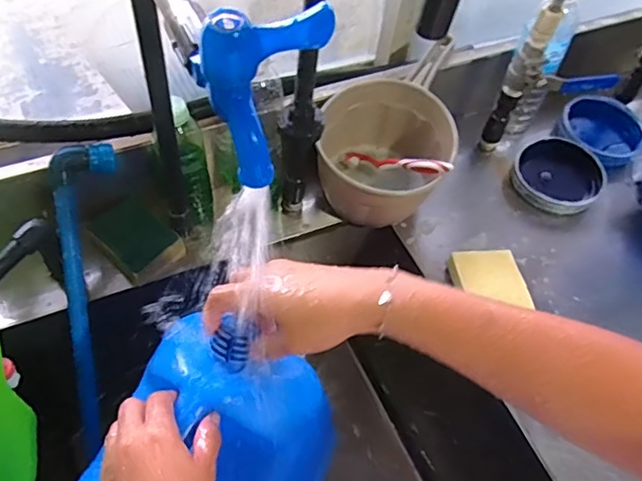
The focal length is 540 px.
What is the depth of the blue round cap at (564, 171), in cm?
75.7
